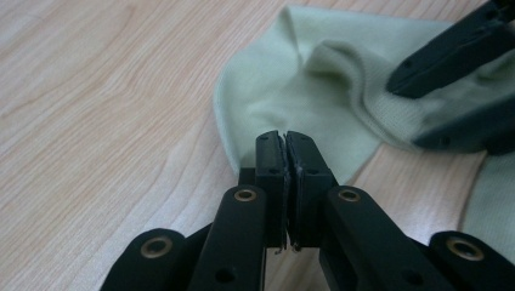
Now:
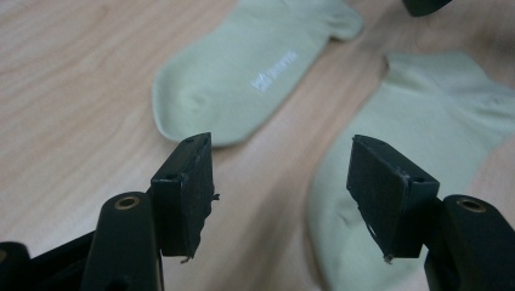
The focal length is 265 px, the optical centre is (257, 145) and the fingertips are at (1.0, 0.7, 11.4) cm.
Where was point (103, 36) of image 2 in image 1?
[132, 44]
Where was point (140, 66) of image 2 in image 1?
[180, 78]
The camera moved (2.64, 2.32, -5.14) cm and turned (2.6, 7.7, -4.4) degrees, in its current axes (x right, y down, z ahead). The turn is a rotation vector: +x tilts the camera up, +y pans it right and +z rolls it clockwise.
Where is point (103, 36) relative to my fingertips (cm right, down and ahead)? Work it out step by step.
In image 1: (132, 44)
Lens distortion: small
Without the rotation = (132, 44) rotated by (-2.6, -7.7, 4.4) degrees = (96, 39)
Parallax in x = 96 − 103 = -7 px, too small to triangulate
Depth ≈ 19.9 cm
Right of the camera ≈ -11.7 cm
Down from the camera ≈ -8.3 cm
Offset = (right, down, depth) − fingertips = (-11.7, -8.3, 19.9) − (1.0, 0.7, 11.4) = (-12.7, -9.0, 8.5) cm
Would the fingertips close on that exact spot? no
